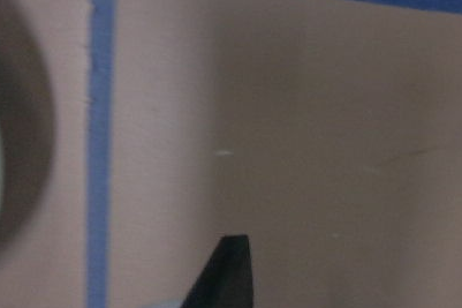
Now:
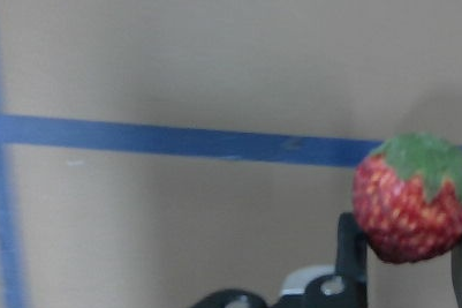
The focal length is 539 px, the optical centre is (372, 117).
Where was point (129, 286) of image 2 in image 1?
[219, 110]
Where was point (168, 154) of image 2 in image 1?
out of view
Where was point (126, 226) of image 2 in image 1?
[221, 53]
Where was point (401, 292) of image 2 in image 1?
[459, 130]
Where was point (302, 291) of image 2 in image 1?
on the gripper
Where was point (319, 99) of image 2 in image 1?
out of view
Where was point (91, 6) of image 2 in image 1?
out of view
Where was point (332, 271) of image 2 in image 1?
on the gripper
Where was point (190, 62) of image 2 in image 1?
out of view
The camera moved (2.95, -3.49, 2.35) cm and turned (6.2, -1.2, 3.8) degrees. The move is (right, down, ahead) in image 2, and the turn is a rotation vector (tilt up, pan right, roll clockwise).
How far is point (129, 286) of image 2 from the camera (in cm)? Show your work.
Match in image 1: (219, 110)
Lens distortion: small
Without the rotation = (219, 110) rotated by (-6.2, 1.2, -3.8) degrees = (232, 178)
Disparity in y = 178 - 286 = -108 px
Pixels from centre = 178 - 117 = 61 px
Depth = (focal length * move down - pixels from centre * move ahead) / disparity = (539 * (-3.49) - 61 * 2.35) / (-108) = (-1881.11 - 143.35) / (-108) = -2024.46 / (-108) = 18.7 cm
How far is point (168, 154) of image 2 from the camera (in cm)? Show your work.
Match in image 1: out of view, so can't triangulate
Depth ≈ 17.3 cm
